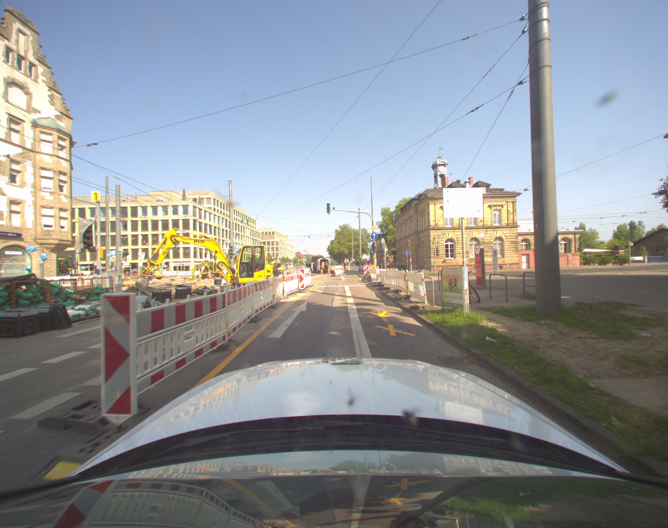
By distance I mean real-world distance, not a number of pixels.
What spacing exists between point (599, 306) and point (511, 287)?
16.0 ft

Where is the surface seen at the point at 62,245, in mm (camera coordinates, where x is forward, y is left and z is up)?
(24812, 27420, 1710)

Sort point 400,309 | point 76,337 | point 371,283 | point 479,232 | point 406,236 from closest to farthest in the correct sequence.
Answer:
point 76,337
point 400,309
point 371,283
point 479,232
point 406,236

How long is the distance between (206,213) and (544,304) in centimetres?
8302

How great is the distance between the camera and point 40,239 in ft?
76.6

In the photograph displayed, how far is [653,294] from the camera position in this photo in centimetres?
799

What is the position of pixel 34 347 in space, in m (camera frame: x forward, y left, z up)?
(4.61, 5.61, -1.55)

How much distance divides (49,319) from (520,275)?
2746 cm

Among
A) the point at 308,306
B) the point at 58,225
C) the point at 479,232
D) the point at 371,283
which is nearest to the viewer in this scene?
the point at 308,306

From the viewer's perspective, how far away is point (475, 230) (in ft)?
112

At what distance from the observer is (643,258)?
55051 millimetres

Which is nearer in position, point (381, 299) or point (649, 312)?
point (649, 312)

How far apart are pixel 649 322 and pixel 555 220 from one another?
2498 mm

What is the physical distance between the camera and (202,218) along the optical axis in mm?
72168

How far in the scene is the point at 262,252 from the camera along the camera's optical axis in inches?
513

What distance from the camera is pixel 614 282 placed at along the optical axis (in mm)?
12234

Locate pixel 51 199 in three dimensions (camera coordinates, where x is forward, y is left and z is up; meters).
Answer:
(23.95, 27.55, 5.98)

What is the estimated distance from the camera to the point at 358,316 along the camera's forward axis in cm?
724

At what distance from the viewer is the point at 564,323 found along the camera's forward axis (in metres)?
5.13

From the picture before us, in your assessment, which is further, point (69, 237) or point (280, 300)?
point (69, 237)

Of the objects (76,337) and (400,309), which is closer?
(76,337)

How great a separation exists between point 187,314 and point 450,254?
3572 cm

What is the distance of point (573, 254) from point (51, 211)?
6105 centimetres
